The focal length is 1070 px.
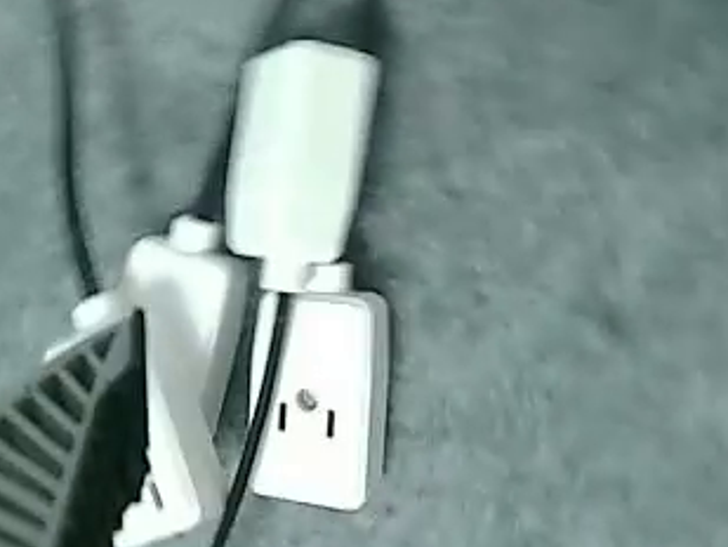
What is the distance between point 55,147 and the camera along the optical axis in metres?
0.276

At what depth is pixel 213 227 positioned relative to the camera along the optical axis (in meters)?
0.250

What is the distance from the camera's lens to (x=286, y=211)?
0.232 meters

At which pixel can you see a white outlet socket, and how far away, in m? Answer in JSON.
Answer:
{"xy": [323, 401], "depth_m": 0.244}

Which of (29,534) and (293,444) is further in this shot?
(293,444)

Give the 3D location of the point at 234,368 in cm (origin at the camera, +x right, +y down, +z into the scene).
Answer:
(-3.1, 2.3, 25.7)

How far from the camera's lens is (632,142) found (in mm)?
240

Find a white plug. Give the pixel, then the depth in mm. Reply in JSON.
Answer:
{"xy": [305, 147], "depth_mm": 230}

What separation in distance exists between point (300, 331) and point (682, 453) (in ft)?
0.293

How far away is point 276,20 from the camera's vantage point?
0.254m

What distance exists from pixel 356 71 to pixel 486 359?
0.074 meters

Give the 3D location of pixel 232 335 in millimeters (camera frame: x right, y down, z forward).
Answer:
(-31, 15, 253)

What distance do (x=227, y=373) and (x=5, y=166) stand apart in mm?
87

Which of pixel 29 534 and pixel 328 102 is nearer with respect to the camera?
pixel 29 534

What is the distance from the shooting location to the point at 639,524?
0.853 ft

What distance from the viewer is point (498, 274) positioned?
0.826 feet

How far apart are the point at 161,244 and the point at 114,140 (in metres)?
0.039

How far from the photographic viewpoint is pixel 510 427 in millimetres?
259
